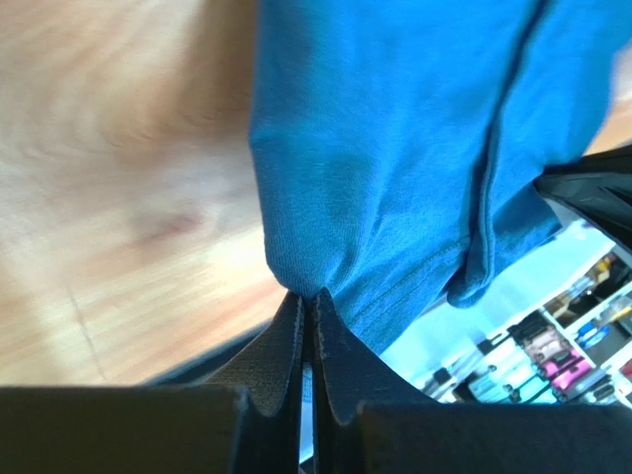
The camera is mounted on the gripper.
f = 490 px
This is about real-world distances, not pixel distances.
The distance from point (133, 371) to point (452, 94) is 188 mm.
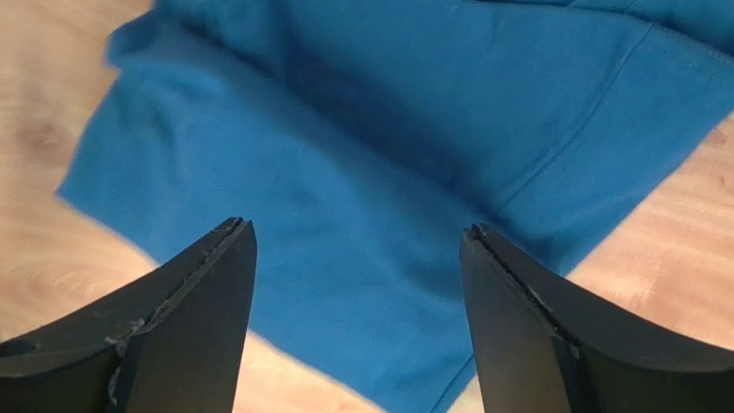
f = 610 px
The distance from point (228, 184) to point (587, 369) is 238 mm.
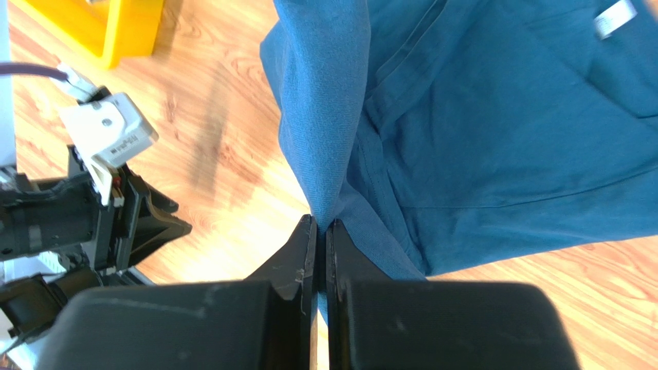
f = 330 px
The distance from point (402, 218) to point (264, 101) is 181 mm.
